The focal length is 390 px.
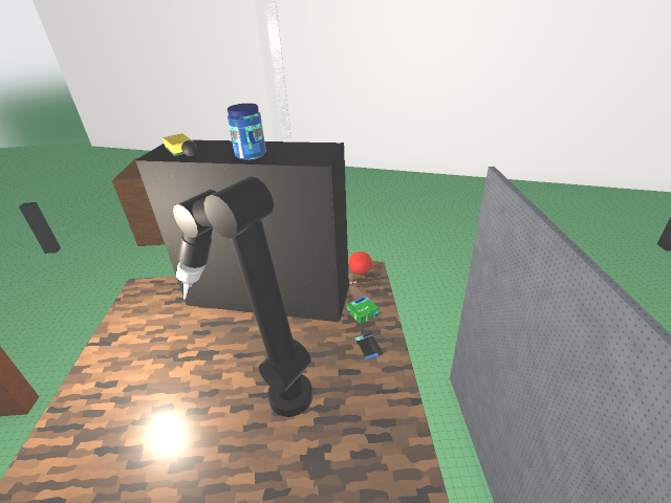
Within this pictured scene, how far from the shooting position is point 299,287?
1.151 meters

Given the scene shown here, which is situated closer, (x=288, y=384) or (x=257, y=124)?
(x=288, y=384)

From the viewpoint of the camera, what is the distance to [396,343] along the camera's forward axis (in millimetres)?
1116

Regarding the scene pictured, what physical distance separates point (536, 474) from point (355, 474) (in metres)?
0.614

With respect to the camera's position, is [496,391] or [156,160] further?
[496,391]

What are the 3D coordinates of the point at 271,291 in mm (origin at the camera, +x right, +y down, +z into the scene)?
(-129, 81, 776)

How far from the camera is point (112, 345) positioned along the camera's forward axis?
116.2cm

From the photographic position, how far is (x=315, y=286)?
1136 mm

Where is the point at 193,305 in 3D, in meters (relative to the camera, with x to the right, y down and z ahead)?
(-0.474, 0.180, 1.291)

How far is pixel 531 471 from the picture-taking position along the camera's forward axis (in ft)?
3.692

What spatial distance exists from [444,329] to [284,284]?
129.2 cm

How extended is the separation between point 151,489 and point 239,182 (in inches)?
26.42

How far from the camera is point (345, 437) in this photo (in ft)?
2.915

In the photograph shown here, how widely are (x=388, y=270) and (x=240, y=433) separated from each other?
1.830m

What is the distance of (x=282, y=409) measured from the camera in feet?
3.021

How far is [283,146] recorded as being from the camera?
1.056 metres

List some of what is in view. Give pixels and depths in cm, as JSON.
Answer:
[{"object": "sponge", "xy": [175, 144], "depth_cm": 101.9}, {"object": "card", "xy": [369, 346], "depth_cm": 111.0}, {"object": "jar", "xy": [246, 131], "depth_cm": 93.7}, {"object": "box", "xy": [363, 309], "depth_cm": 119.9}]

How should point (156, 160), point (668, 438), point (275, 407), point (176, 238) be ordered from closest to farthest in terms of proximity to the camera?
point (668, 438) < point (275, 407) < point (156, 160) < point (176, 238)
